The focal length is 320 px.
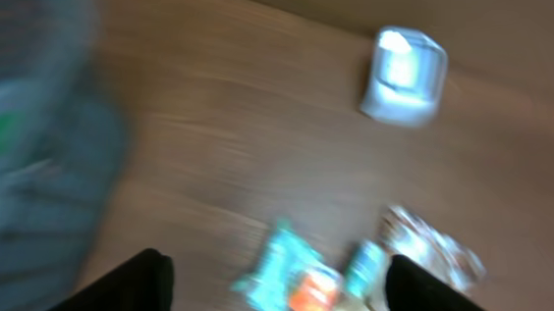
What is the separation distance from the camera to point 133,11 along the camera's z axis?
55.7 centimetres

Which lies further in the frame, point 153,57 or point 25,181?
point 153,57

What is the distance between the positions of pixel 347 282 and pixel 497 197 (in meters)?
0.309

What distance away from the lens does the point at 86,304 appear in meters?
0.062

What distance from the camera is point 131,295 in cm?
7.8

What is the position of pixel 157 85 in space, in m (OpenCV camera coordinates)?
(-0.197, -0.115, 0.526)

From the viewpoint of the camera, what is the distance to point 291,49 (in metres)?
0.568

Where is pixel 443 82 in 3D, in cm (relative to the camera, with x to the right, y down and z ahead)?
(30.6, -13.3, 58.1)

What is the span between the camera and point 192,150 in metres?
0.504

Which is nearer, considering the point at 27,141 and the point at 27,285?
the point at 27,285

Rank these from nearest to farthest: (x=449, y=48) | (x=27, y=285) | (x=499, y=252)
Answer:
1. (x=27, y=285)
2. (x=499, y=252)
3. (x=449, y=48)

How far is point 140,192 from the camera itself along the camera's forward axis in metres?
0.480

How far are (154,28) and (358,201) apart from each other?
45.3cm

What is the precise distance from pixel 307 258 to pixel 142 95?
0.363m

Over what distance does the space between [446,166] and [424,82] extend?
5.96 inches

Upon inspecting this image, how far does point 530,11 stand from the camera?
0.451 metres

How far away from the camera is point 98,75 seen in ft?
1.708

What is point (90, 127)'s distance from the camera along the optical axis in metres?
0.471

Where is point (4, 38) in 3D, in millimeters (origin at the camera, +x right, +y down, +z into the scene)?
(-431, -185, 501)

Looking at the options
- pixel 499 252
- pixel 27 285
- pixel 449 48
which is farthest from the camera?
pixel 449 48

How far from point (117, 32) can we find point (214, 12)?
6.72 inches

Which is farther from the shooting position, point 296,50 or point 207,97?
point 296,50

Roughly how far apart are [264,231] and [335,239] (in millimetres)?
110
